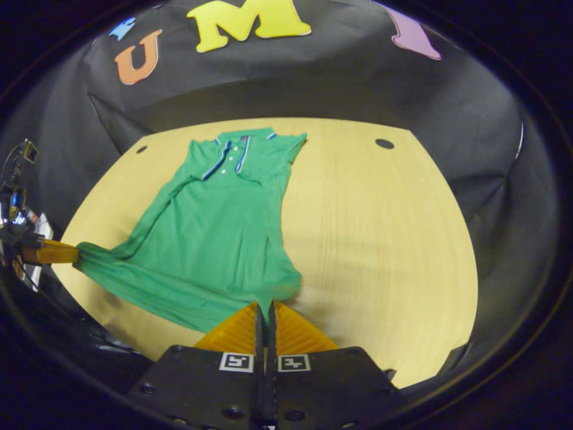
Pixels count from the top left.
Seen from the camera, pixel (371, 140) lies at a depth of 44.8 centimetres.
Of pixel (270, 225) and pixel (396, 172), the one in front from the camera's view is pixel (270, 225).
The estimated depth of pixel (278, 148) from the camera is 42.4 centimetres.
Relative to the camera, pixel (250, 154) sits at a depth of 41.4 centimetres.
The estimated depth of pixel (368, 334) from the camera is 18.3 centimetres.
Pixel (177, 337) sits 18.2 centimetres from the camera.
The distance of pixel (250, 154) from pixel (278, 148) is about 6.8 centimetres.
